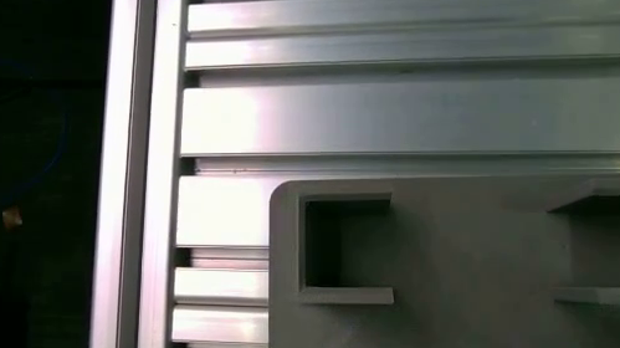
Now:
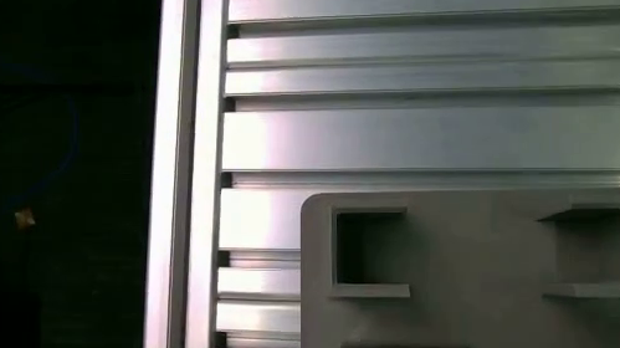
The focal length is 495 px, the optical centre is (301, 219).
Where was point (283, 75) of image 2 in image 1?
[255, 45]
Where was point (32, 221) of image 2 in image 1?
[20, 221]
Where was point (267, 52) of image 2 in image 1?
[236, 19]
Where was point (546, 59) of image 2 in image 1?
[559, 27]
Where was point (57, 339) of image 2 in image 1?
[43, 343]
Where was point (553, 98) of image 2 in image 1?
[568, 73]
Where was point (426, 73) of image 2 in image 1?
[420, 43]
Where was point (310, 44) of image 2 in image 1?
[285, 9]
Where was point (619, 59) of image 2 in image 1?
out of view
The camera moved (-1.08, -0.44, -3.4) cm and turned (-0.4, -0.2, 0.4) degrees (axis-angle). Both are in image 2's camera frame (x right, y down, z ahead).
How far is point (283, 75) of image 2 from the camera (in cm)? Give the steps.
In image 1: (255, 45)
Lens distortion: small
Corrected for the turn = (255, 45) rotated by (0.4, 0.2, -0.4) degrees = (255, 41)
Shift in y = 41 - 75 = -34 px
Pixels from centre = 41 - 219 = -178 px
Depth = (focal length * move down - pixels from centre * move ahead) / shift = (495 * (-0.44) - (-178) * (-3.4)) / (-34) = (-217.8 - 605.2) / (-34) = -823 / (-34) = 24.2 cm
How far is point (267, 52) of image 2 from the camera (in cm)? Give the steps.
In image 1: (236, 19)
Lens distortion: small
Corrected for the turn = (236, 19) rotated by (0.4, 0.2, -0.4) degrees = (236, 16)
Shift in y = 16 - 52 = -36 px
Pixels from centre = 16 - 219 = -203 px
Depth = (focal length * move down - pixels from centre * move ahead) / shift = (495 * (-0.44) - (-203) * (-3.4)) / (-36) = (-217.8 - 690.2) / (-36) = -908 / (-36) = 25.2 cm
